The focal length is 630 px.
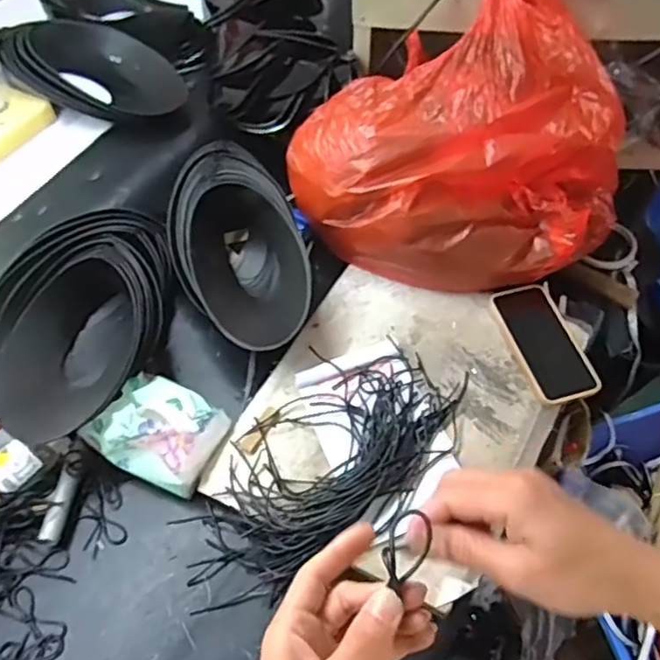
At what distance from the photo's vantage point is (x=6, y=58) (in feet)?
3.010

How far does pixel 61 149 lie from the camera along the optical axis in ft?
2.935

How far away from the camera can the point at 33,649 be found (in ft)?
1.963

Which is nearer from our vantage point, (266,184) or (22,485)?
(22,485)

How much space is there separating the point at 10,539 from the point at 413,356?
19.16 inches

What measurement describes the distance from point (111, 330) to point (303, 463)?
1.012 feet

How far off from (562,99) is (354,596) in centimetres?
65.0

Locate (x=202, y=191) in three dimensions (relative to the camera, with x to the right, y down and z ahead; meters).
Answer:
(-0.160, -0.171, 0.816)

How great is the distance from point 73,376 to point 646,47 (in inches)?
35.83

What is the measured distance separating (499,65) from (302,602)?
25.84 inches

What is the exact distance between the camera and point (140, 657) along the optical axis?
0.593 m

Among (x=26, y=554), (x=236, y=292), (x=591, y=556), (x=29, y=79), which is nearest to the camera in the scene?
(x=591, y=556)

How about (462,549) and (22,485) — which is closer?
(462,549)

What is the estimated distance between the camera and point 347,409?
710mm

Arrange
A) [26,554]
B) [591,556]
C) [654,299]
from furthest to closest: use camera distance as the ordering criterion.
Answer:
1. [654,299]
2. [26,554]
3. [591,556]

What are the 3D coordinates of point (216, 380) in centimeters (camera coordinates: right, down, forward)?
(-14.6, 6.8, 81.6)

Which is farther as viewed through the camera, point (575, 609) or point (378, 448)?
point (378, 448)

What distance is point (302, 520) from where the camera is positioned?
62.9cm

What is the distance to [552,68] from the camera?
0.741 m

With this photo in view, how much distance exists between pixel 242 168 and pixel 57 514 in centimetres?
47.2

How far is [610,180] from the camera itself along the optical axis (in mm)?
804

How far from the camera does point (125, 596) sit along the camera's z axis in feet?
2.056

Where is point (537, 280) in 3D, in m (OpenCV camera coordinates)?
(0.259, -0.060, 0.790)
